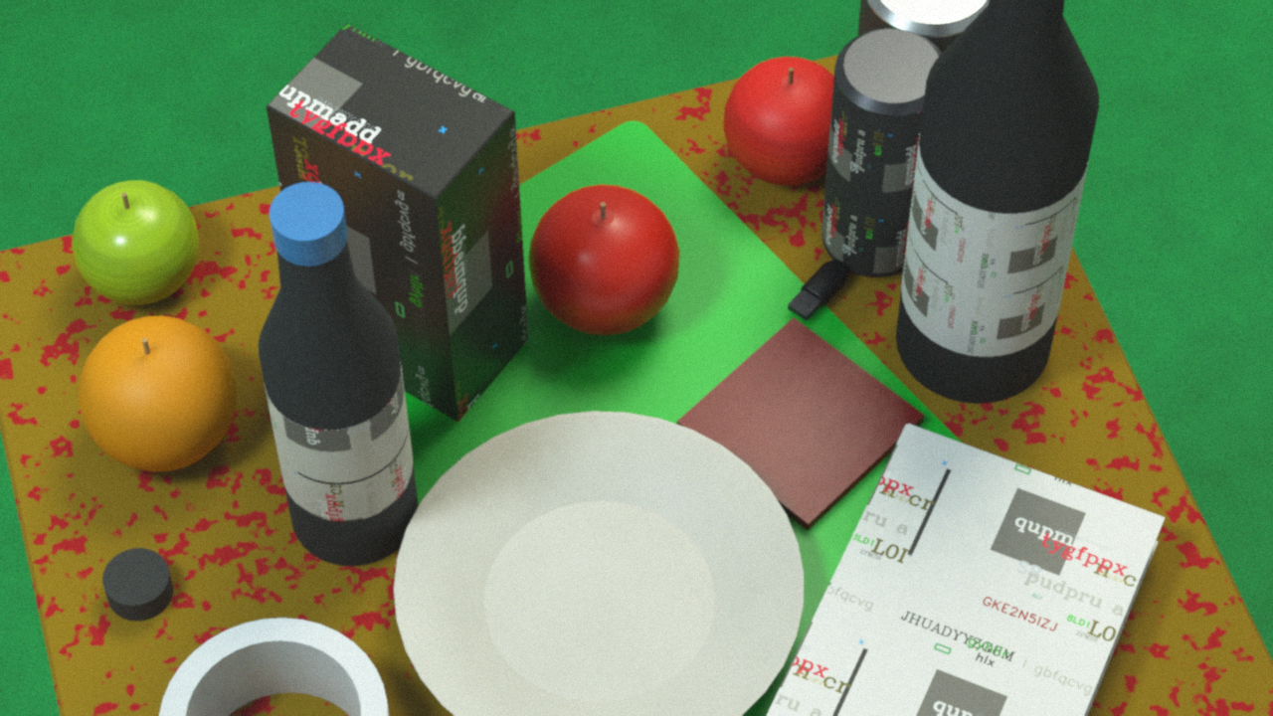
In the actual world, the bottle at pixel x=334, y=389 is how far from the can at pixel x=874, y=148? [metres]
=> 0.29m
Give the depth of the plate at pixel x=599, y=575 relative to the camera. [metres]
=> 1.34m
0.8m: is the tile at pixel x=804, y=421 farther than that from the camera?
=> yes
